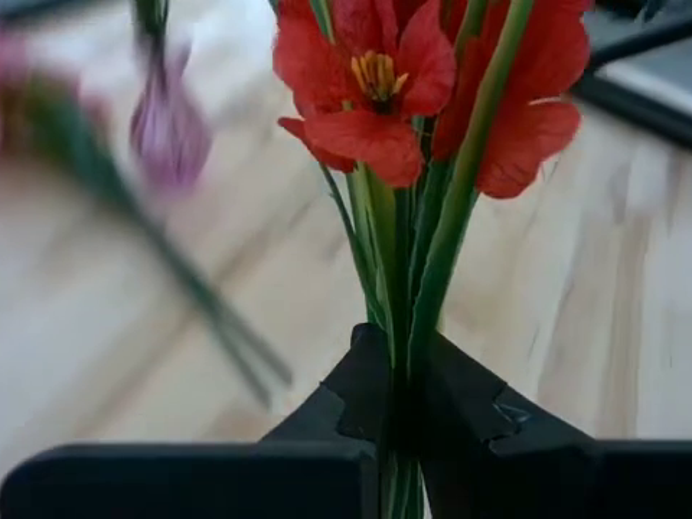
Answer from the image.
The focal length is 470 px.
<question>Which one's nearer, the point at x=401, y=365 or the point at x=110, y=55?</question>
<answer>the point at x=401, y=365</answer>
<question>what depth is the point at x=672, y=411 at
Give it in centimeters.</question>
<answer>about 33.3 cm</answer>
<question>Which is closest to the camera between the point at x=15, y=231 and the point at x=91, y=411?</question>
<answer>the point at x=91, y=411</answer>
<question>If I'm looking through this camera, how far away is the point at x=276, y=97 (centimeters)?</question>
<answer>about 47.6 cm</answer>
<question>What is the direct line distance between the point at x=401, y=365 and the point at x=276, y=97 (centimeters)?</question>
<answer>about 43.5 cm</answer>
